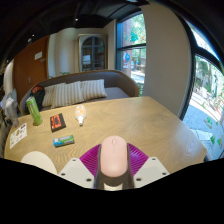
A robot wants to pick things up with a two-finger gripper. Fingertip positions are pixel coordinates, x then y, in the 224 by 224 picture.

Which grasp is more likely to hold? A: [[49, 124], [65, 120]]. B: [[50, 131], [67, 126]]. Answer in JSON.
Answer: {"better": "A", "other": "off_balance"}

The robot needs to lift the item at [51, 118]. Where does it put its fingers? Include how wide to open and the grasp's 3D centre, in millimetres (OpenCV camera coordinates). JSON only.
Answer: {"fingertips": [[50, 125], [65, 119]], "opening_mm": 90, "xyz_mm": [-269, 54, 368]}

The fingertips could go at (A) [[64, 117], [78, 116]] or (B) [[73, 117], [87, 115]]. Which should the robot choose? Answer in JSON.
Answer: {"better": "B", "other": "finger_hits_object"}

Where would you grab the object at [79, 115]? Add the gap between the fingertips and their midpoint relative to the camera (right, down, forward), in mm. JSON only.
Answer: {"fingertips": [[73, 116], [88, 114]], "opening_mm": 81, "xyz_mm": [-157, 20, 420]}

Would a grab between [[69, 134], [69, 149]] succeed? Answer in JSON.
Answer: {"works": true}

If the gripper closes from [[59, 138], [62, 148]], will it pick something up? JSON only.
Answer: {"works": true}

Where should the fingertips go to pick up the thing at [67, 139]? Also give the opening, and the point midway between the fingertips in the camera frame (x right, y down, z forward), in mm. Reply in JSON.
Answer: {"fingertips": [[64, 135], [66, 149]], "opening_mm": 69, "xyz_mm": [-172, 112, 274]}

